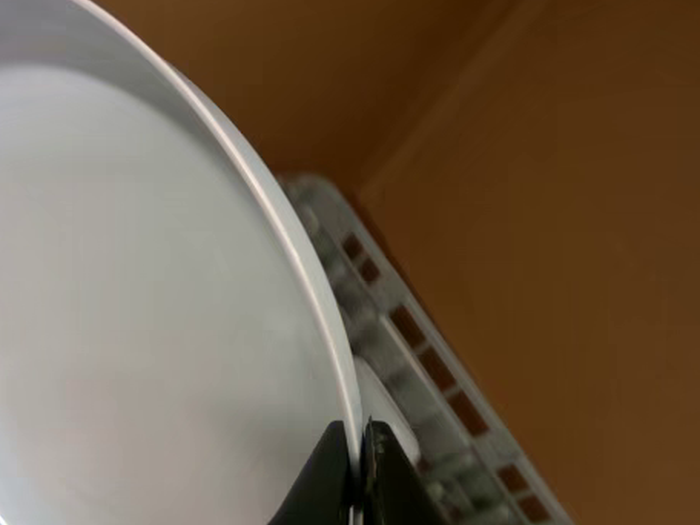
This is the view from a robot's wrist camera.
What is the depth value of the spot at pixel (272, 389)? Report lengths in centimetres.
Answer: 10.8 centimetres.
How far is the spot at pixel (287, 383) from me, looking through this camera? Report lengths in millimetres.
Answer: 106 millimetres.
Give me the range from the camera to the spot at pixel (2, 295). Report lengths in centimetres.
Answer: 13.8 centimetres.
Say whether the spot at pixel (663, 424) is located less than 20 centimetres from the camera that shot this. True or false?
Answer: False.
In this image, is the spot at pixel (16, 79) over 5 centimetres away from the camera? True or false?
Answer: True.
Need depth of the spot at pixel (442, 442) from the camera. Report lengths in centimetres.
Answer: 51.2 centimetres.
